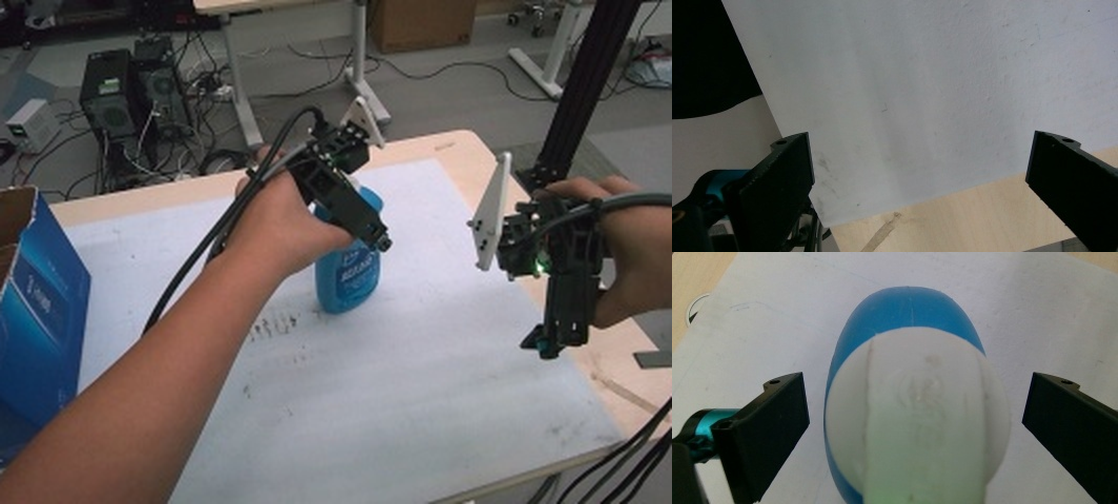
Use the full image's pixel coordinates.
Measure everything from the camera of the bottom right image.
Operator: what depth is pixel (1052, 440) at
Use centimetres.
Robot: 8.6 centimetres
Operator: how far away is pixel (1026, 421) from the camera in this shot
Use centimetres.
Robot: 10.3 centimetres
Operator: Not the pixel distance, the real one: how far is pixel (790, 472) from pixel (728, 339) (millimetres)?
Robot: 155 millimetres
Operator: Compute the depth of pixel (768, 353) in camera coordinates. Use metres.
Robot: 0.238 metres
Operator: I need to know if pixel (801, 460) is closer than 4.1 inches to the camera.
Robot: no
